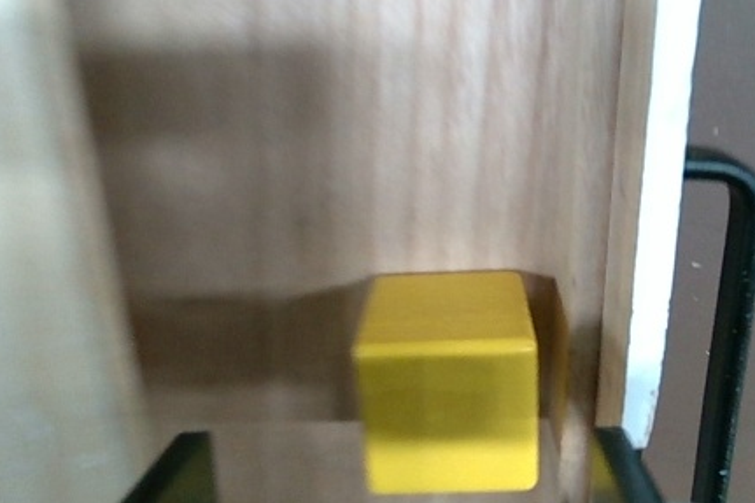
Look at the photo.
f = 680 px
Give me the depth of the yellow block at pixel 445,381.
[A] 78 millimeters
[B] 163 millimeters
B
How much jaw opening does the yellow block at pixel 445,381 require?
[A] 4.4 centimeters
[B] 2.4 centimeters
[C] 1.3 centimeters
A
